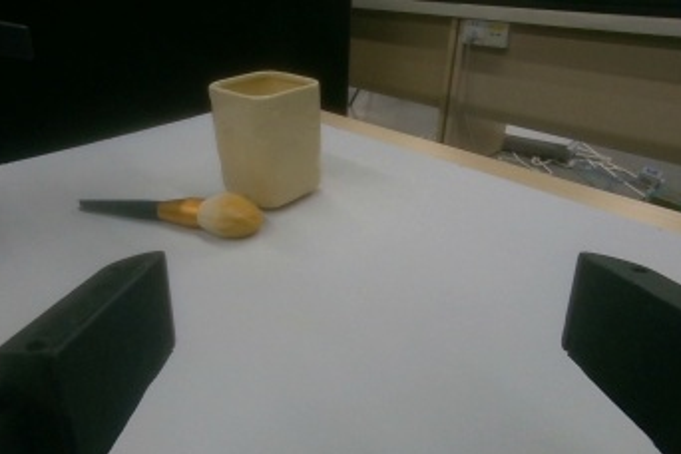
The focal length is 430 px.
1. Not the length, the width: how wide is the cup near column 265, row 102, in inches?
about 3.8 in
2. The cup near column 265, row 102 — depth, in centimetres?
about 35.7 cm
